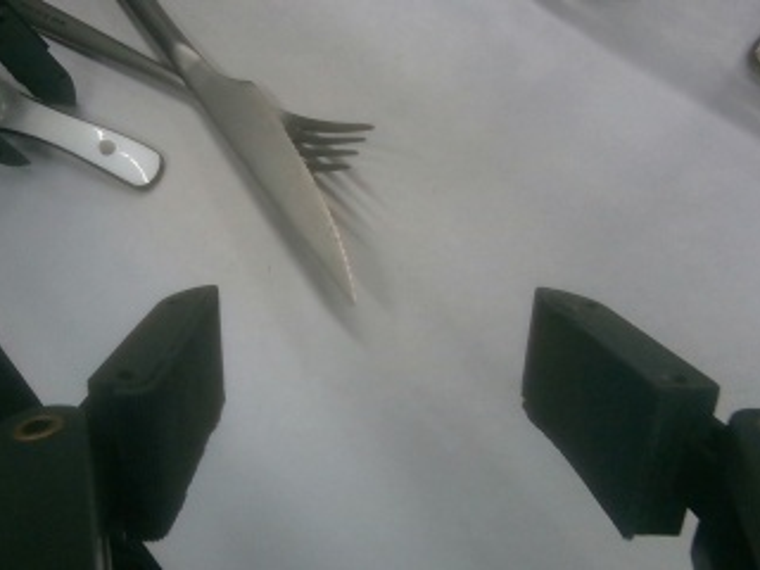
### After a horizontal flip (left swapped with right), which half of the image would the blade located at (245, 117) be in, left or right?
right

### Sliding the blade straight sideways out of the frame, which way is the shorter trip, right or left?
left

